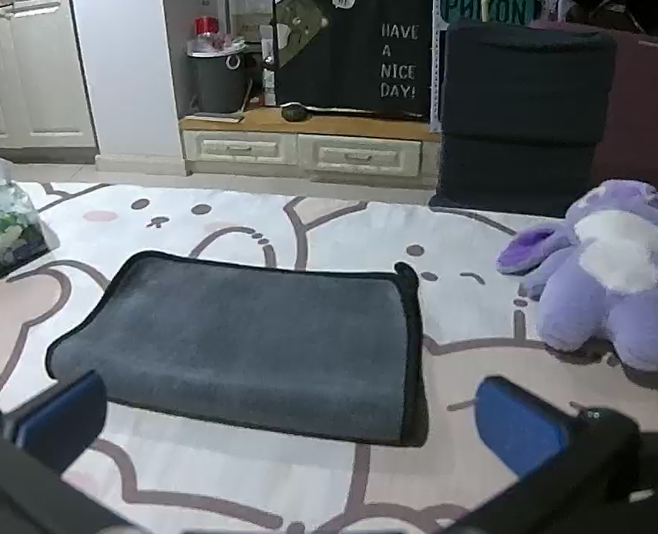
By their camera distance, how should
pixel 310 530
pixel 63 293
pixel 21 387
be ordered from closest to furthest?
pixel 310 530
pixel 21 387
pixel 63 293

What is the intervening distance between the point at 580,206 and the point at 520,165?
74.0cm

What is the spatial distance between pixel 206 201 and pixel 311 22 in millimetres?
1605

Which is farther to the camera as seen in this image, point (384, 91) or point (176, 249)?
point (384, 91)

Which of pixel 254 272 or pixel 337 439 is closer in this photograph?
pixel 337 439

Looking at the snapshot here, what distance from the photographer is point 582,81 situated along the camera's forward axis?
1.120 metres

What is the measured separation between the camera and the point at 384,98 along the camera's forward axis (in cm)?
217.4

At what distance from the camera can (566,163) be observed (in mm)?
1239

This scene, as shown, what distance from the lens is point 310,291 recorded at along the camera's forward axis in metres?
0.544

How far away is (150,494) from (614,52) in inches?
47.36

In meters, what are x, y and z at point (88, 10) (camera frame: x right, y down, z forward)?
(-0.988, -1.064, 2.055)

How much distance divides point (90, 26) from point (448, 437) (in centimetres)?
230.4

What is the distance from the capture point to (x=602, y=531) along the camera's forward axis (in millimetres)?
57

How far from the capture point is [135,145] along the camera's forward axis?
7.923 feet

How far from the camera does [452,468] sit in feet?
1.276

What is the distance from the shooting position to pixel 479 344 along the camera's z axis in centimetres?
49.3

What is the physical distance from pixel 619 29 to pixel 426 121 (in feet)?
2.779

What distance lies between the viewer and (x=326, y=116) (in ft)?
7.447

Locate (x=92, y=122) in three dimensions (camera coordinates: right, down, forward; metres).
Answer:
(-1.073, -0.657, 2.402)

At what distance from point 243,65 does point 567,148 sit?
59.06 inches

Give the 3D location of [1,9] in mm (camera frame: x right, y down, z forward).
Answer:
(-1482, -1172, 2110)

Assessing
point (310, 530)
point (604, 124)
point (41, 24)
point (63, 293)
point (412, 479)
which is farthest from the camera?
point (41, 24)

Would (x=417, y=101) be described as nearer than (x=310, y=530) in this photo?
No
